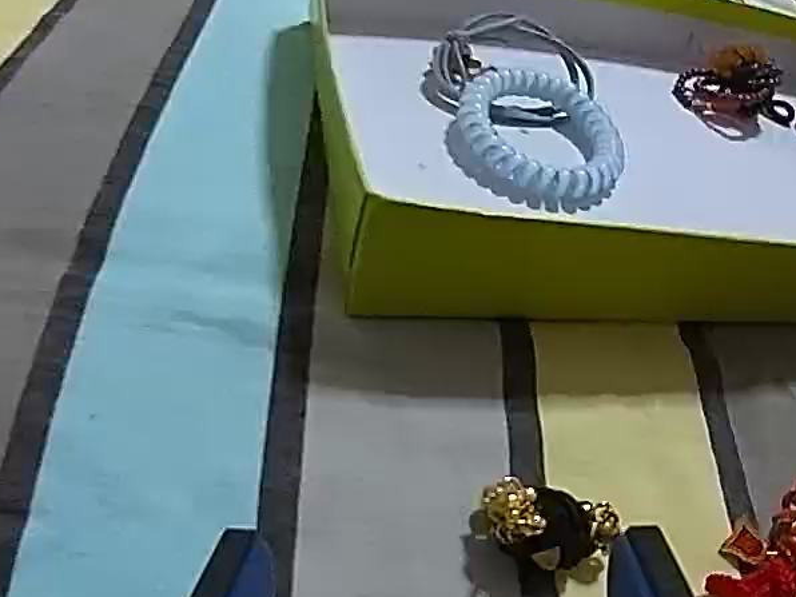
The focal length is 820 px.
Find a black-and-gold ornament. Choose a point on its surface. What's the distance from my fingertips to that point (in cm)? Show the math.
Where the fingertips would meet: at (433, 550), depth ≈ 13.1 cm
Black-and-gold ornament: at (544, 533), depth ≈ 15.1 cm
Ahead = object depth - fingertip depth = 15.1 - 13.1 = 2.0 cm
Right of the fingertips ≈ 2.1 cm
Down from the fingertips ≈ 0.2 cm
Distance = √(ahead² + right² + down²) = √(2.0² + 2.1² + 0.2²) = 2.9 cm
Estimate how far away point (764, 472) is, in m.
0.186
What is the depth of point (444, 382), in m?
0.182
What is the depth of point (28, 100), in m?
0.214
